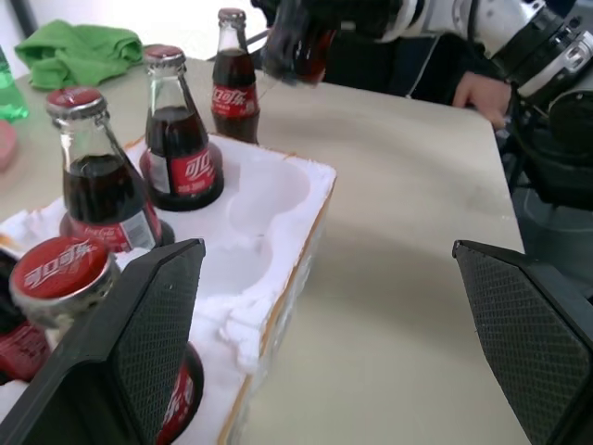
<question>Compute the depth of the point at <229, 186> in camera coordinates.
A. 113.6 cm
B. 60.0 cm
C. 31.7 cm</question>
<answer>C</answer>
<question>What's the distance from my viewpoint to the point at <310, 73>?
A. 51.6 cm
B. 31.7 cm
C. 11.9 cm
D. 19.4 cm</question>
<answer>B</answer>
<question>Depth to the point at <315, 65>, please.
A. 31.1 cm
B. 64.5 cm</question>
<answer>A</answer>
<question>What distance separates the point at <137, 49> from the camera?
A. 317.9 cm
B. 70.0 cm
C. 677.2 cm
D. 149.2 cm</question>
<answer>B</answer>
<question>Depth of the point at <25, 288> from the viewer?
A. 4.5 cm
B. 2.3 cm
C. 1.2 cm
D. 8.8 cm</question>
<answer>D</answer>
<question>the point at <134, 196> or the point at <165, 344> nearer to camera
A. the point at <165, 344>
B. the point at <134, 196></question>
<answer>A</answer>
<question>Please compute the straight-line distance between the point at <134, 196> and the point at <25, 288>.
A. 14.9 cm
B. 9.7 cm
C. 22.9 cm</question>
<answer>A</answer>
